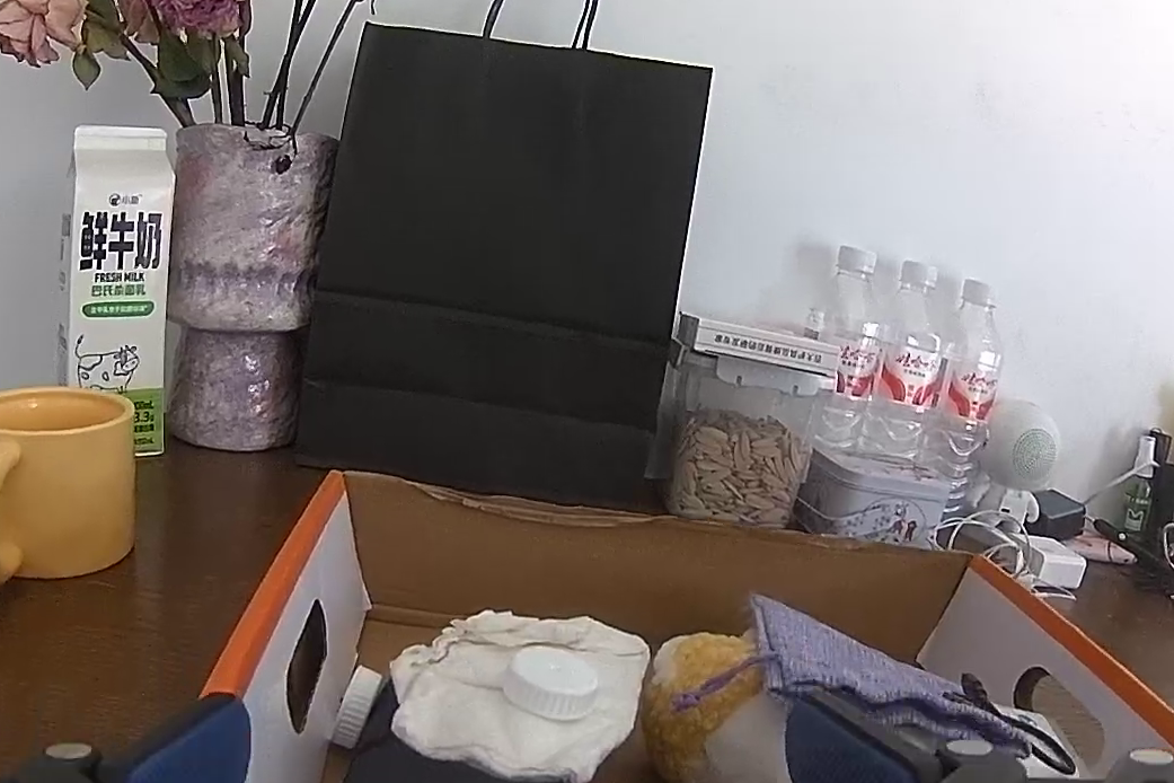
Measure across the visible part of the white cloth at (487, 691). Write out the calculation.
Real size ≈ 7.8 cm
Endpoints: (393, 683), (636, 706)
Size in pixels = √((636 - 393)² + (706 - 683)²) = 244 px
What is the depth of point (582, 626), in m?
0.30
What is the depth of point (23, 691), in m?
0.28
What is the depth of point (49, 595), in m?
0.35
